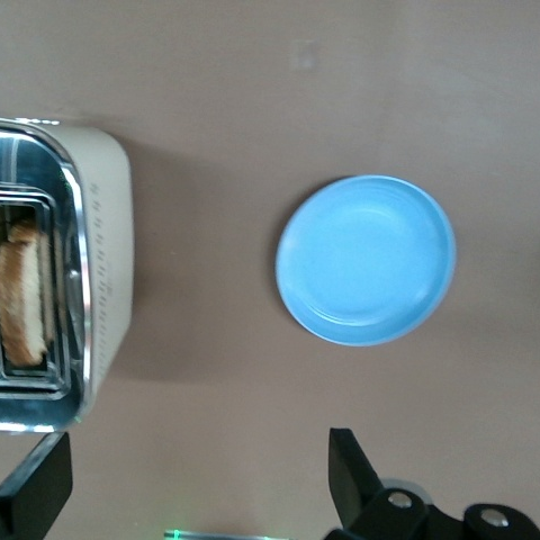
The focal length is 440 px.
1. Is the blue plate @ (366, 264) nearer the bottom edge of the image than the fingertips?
no
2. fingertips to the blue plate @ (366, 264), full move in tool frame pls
right: 16.6 cm, up: 4.4 cm and forward: 34.5 cm
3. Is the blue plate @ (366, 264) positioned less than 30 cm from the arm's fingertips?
no
